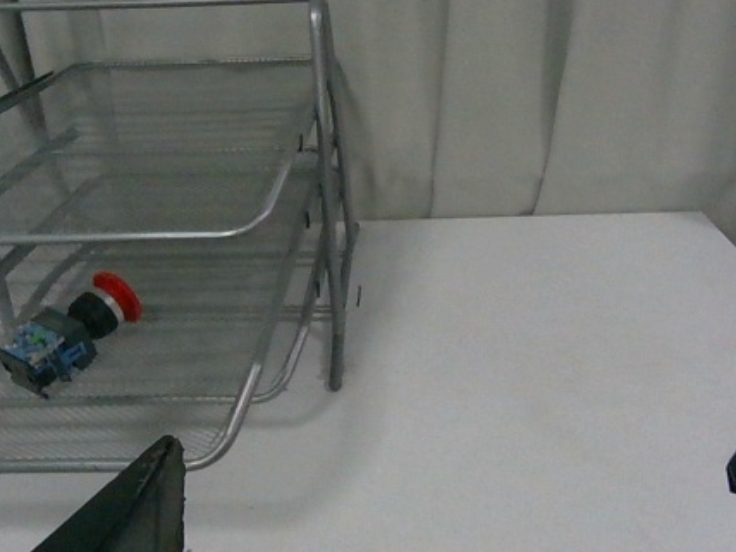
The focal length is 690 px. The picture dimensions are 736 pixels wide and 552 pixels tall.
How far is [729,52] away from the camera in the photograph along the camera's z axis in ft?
2.166

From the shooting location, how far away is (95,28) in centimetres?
64.6

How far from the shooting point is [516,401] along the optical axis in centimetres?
51.1

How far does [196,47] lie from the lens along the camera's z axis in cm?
65.7

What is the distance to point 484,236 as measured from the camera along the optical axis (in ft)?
2.424

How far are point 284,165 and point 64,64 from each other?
0.365m

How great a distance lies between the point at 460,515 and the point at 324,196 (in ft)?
0.850

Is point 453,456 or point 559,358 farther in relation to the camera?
point 559,358

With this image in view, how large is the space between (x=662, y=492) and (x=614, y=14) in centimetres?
43.6

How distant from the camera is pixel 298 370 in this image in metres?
0.551

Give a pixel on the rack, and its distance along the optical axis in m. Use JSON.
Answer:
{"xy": [320, 174], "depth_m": 0.536}

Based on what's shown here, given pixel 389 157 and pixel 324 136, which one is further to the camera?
pixel 389 157

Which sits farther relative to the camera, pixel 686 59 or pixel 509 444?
pixel 686 59

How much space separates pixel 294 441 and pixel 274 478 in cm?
3.7

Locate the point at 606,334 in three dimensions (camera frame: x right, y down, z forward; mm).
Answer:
(204, 50, 581)

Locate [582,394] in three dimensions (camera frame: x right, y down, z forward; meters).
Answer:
(0.162, 0.090, 0.514)

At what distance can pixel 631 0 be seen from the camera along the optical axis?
628 millimetres

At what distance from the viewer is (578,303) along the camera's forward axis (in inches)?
24.44
